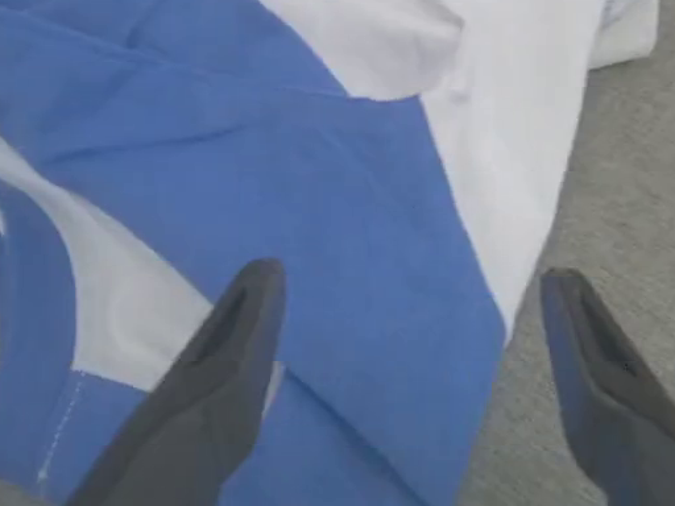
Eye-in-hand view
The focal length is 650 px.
[request] distance from camera to the spot at x=607, y=464 in centimetres?
[reply] 7.9 cm
[request] Of the spot at x=170, y=485 and the spot at x=263, y=37, which sits deeper in the scene?
[reply] the spot at x=263, y=37
[request] Which one's further back, the spot at x=144, y=311 or the spot at x=597, y=339?
[reply] the spot at x=144, y=311
[request] Range to the spot at x=194, y=415 in centimetres?
[reply] 7.7 cm
[request] Let me check the distance from the spot at x=194, y=415 to the spot at x=52, y=195. Report lengths in centimetres.
[reply] 13.9 cm
[request] Where along the depth axis is the spot at x=52, y=195, counting from the camera in centimetres?
[reply] 19.4 cm
[request] What's the straight distance from the spot at x=263, y=37 over to the spot at x=144, y=311 in centimetres?
[reply] 8.7 cm
